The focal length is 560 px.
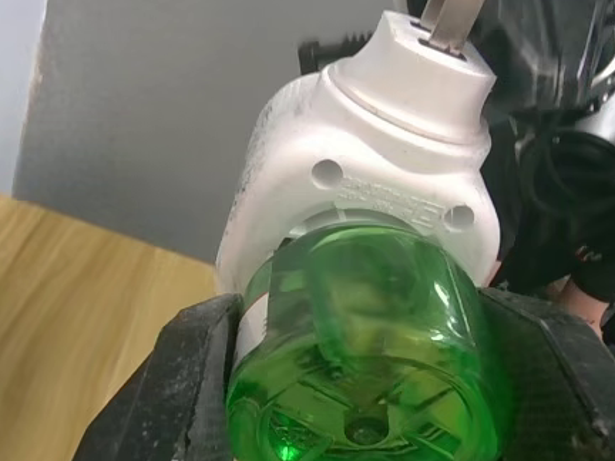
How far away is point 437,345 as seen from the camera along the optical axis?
0.234 ft

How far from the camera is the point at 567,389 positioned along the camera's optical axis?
65 mm

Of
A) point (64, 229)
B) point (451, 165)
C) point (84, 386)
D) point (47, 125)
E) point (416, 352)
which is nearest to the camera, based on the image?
point (416, 352)

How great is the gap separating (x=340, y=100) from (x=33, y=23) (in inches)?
25.60

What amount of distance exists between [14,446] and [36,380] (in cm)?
5.2

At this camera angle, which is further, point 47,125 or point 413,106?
point 47,125

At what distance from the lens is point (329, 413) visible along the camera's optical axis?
0.255ft

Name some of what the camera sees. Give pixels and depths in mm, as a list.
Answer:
- mosquito repellent heater (355,170): 98 mm
- green bottle (365,383): 74 mm

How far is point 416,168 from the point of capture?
10.0 cm

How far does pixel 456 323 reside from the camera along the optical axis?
7.7cm

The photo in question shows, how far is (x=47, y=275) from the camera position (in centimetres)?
45.1

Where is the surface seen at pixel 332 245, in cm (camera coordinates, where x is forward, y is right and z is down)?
(8.8, 0.4, 0.2)

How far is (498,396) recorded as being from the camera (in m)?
0.075

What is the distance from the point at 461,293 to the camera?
86 mm

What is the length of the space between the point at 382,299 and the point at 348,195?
1.09 inches

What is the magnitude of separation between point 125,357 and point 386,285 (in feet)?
1.185

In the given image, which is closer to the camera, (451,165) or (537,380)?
(537,380)

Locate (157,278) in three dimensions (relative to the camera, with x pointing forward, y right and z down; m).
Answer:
(0.507, -0.135, 0.043)
